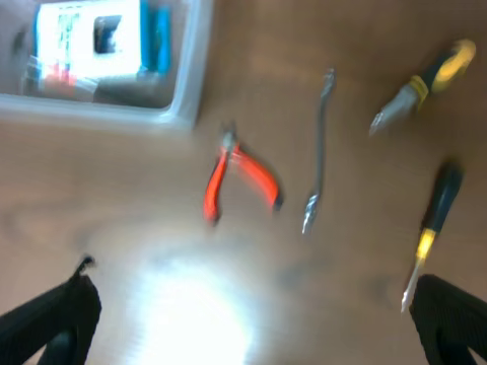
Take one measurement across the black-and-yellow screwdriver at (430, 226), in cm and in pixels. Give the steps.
Physical size ≈ 15.9 cm
Opposite edges: (401, 306), (455, 162)
Apparent size = √((455 − 401)² + (306 − 162)²) = 154 px
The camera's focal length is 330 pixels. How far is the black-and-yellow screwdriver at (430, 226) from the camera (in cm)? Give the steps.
Distance = focal length × physical size ÷ apparent size = 330 × 15.9 ÷ 154 = 34.1 cm
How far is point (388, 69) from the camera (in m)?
0.355
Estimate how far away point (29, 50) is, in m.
0.392
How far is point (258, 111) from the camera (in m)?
0.366
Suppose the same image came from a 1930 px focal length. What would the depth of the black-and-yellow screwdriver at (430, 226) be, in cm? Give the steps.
Distance = focal length × physical size ÷ apparent size = 1930 × 15.9 ÷ 154 = 199.3 cm
